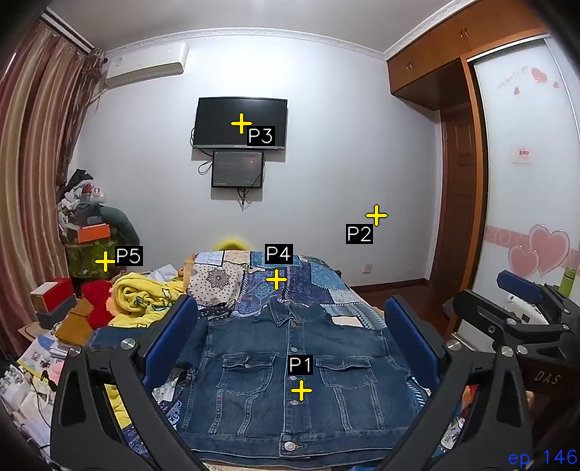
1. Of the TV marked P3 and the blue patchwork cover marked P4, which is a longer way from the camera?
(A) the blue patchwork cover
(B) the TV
(B)
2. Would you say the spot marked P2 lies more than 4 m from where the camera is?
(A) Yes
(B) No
(B)
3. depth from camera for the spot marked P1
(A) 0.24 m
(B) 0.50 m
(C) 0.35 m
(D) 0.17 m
(C)
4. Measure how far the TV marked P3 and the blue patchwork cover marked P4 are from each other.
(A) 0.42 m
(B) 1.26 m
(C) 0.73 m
(B)
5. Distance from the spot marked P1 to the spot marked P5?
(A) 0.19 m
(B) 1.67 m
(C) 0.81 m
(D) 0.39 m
(B)
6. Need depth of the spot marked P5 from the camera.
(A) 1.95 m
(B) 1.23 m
(B)
